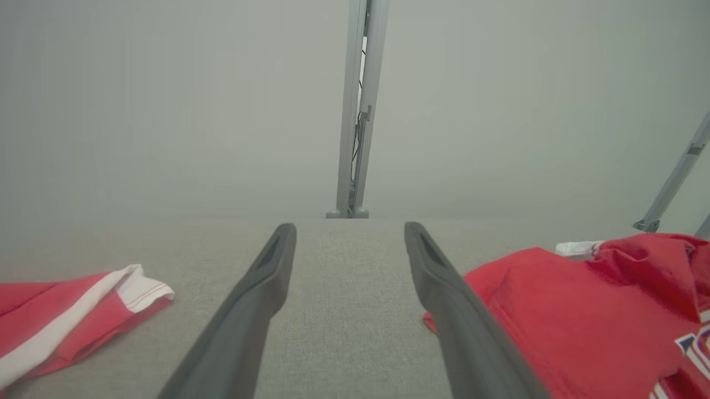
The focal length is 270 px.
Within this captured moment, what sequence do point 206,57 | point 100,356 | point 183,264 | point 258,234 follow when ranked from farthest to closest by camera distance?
point 206,57 → point 258,234 → point 183,264 → point 100,356

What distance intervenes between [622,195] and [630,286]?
0.81m

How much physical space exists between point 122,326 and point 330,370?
168 millimetres

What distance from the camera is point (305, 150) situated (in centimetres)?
63.9

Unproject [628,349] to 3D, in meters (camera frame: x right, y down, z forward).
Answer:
(0.207, 0.104, 0.193)

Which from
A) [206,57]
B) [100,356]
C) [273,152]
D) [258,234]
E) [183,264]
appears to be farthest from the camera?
[273,152]

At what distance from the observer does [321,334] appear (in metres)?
0.23

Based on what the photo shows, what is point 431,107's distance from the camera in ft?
2.07

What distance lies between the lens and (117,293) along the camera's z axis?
23.2cm

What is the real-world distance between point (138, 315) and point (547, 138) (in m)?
0.88

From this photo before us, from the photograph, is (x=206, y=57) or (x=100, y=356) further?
(x=206, y=57)

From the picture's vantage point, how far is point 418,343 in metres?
0.23

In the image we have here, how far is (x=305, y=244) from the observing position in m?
0.35

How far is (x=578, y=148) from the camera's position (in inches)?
28.33

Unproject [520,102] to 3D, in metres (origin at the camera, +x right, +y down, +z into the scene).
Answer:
(0.399, -0.264, 0.644)

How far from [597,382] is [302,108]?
0.61 m

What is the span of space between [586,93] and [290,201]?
0.79 m

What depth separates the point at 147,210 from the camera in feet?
2.17

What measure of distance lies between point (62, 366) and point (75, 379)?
18 millimetres

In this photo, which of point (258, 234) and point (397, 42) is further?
point (397, 42)

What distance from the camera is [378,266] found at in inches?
12.44

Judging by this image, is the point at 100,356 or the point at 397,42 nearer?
the point at 100,356

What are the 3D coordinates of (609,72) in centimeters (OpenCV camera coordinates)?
(62.1, -33.8, 62.7)
